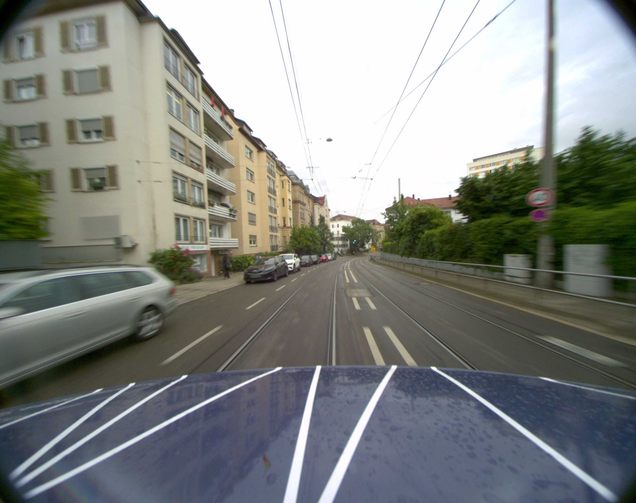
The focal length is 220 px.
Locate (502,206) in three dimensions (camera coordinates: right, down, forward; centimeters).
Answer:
(863, -222, 1054)

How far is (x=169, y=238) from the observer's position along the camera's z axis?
45.6 feet

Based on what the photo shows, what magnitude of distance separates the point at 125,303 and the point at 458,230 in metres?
15.1

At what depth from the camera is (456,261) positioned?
541 inches

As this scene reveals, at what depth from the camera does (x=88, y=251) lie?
41.6 ft

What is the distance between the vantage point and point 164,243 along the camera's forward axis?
45.7ft

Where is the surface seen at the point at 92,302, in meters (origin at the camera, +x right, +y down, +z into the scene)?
(-3.83, 0.82, 3.77)

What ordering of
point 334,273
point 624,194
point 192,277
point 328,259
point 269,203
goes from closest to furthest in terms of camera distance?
1. point 624,194
2. point 192,277
3. point 334,273
4. point 269,203
5. point 328,259

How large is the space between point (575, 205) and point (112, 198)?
21.3 m

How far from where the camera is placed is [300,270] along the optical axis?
20.5 meters

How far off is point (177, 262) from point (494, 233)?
52.9 ft

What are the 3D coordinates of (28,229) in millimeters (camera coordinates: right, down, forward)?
(-8618, -741, 6630)

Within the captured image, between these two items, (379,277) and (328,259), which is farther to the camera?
(328,259)

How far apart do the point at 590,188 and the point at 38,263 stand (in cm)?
1872

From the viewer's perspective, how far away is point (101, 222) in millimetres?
13500

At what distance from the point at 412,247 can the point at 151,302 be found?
22.7 m

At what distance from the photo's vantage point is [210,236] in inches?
810

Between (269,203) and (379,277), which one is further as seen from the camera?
(269,203)

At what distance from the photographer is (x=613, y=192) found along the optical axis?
264 inches

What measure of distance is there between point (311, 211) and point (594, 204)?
51.5 metres

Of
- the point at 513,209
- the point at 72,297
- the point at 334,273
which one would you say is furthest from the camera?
the point at 334,273

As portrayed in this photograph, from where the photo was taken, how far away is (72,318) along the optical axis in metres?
3.13

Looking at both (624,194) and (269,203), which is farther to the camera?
(269,203)
